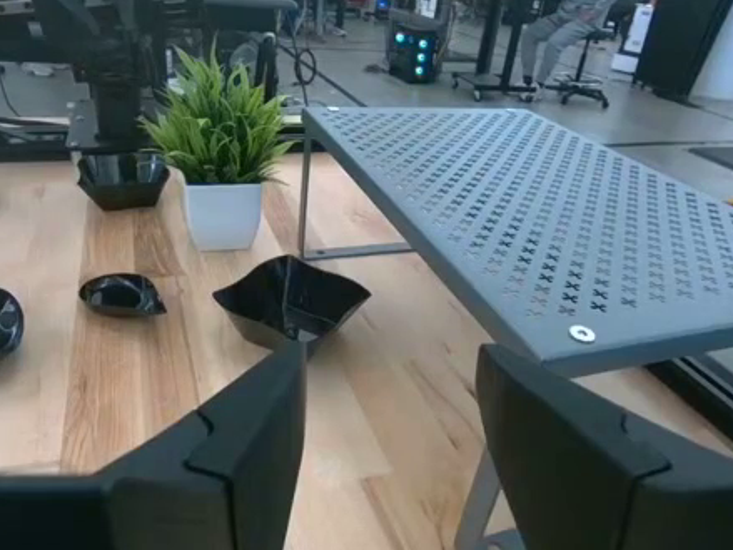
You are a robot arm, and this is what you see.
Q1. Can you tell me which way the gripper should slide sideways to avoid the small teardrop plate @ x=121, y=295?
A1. right

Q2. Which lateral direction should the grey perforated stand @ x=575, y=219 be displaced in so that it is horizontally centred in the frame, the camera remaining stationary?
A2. left

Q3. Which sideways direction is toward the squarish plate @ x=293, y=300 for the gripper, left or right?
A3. left

